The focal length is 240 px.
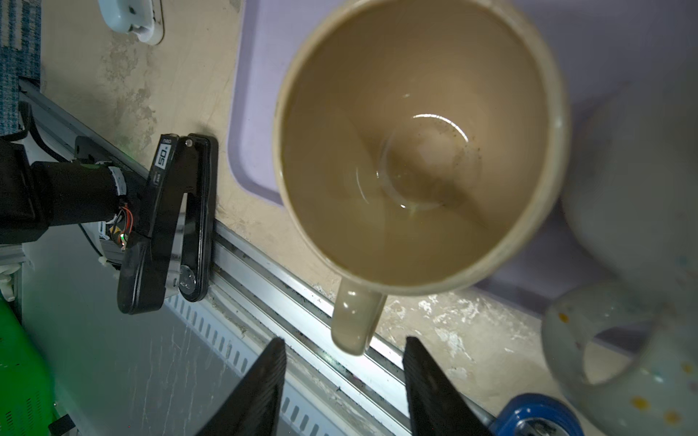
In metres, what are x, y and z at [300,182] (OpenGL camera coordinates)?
(-0.017, 0.012, -0.095)

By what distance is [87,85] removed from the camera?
31.5cm

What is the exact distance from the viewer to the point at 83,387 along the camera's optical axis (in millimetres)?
415

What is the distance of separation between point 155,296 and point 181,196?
0.08 m

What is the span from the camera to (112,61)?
0.937 feet

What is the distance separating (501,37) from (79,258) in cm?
54.9

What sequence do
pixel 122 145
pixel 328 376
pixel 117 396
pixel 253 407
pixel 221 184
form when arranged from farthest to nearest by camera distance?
pixel 117 396, pixel 122 145, pixel 221 184, pixel 328 376, pixel 253 407

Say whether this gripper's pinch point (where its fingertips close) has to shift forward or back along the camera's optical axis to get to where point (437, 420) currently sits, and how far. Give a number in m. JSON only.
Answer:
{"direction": "back", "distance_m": 0.031}

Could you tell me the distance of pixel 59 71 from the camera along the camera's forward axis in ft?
1.12

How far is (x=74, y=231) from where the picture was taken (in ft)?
1.21

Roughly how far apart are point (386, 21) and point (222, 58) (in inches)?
7.76

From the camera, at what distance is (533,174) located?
6.5 centimetres

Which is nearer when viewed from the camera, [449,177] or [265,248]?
[449,177]

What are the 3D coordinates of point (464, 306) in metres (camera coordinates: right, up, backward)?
(0.075, -0.054, -0.155)

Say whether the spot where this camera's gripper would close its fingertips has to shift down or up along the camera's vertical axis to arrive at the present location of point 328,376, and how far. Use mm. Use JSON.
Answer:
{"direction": "down", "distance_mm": 77}

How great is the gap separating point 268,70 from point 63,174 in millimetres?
232

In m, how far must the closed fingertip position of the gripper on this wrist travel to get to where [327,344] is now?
0.12

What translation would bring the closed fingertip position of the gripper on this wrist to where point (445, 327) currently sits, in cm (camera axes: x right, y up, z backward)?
(6.7, -1.9, -6.7)

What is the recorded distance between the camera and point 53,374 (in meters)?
0.47

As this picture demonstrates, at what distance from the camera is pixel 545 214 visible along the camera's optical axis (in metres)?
0.06

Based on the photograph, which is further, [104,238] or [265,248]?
[104,238]

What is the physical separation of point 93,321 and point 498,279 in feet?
1.77

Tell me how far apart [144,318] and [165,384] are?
0.268 feet

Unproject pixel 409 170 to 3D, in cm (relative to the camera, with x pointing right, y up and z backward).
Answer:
(3.6, 2.3, -13.6)

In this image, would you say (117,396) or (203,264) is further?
(117,396)

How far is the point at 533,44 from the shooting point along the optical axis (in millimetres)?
56

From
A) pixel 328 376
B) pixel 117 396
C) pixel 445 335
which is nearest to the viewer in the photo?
pixel 445 335
